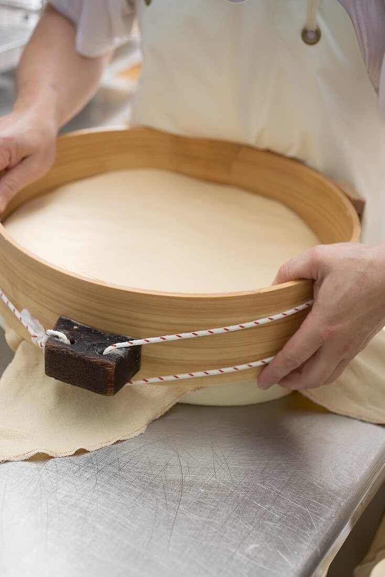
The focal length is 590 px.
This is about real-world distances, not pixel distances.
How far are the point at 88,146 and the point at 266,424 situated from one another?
2.12 ft

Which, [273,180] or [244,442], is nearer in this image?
[244,442]

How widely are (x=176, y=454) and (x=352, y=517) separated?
0.24m

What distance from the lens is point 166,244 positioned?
1.00 metres

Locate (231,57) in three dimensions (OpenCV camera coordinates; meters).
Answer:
(0.07, -0.41, 1.06)

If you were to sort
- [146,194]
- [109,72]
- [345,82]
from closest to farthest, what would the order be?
[345,82]
[146,194]
[109,72]

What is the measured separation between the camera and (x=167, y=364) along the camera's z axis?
0.78 m

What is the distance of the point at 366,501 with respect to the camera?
0.81 meters

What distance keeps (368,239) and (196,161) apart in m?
0.40

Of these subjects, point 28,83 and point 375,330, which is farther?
point 28,83

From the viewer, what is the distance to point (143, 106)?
120cm

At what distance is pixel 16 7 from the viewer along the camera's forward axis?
2.04m

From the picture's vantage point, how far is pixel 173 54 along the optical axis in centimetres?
110

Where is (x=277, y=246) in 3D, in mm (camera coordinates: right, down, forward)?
(150, -74, 1045)

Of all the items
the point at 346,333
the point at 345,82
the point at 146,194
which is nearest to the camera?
the point at 346,333

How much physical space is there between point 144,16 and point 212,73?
0.17 metres

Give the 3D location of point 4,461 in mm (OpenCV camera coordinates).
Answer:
(-237, 218, 745)

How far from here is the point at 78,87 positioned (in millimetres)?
1201

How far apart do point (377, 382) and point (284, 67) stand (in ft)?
1.80

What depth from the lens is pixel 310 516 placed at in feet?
2.39

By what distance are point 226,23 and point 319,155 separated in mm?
281

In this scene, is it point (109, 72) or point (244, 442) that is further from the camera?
point (109, 72)

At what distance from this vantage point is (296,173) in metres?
1.13
